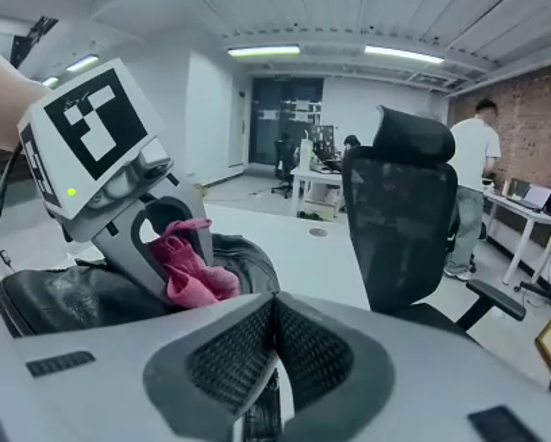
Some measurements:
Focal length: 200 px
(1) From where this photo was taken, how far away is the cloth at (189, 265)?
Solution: 0.6 feet
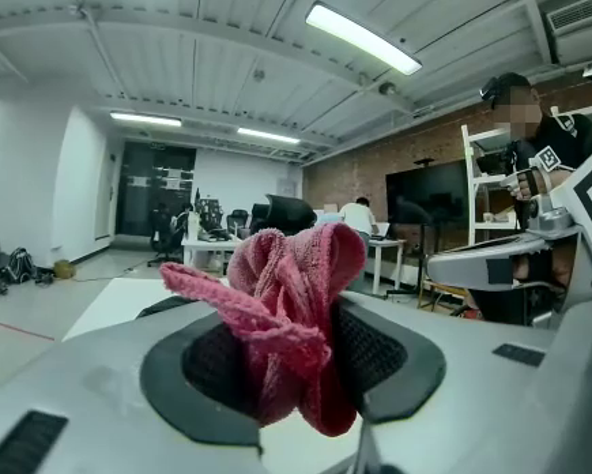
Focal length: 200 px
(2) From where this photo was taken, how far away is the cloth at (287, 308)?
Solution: 0.3 feet
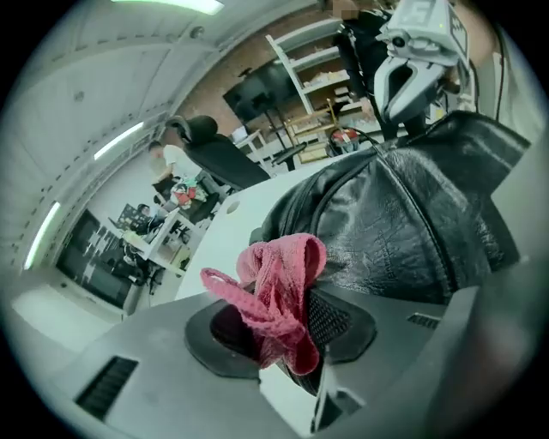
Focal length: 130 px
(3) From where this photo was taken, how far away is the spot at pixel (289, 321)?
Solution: 0.2 feet
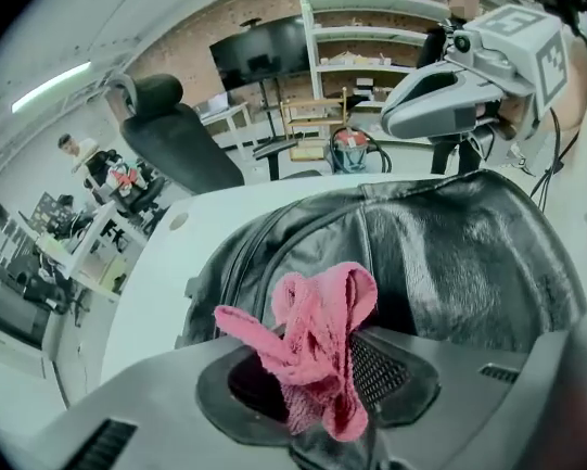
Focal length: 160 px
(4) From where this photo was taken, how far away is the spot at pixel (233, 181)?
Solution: 2.3 feet
